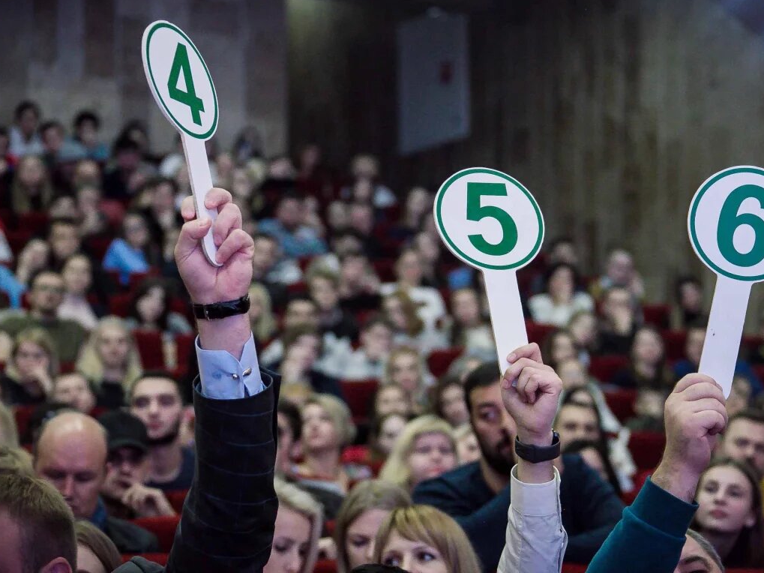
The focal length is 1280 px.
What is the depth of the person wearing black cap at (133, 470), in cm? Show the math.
Edges: (106, 412), (144, 518)
Actual size ≈ 24.3 cm
Size in pixels = sqrt((144 - 106)^2 + (518 - 412)^2) = 113 px
Depth = focal length * actual size / size in pixels = 1280 * 24.3 / 113 = 275.3 cm
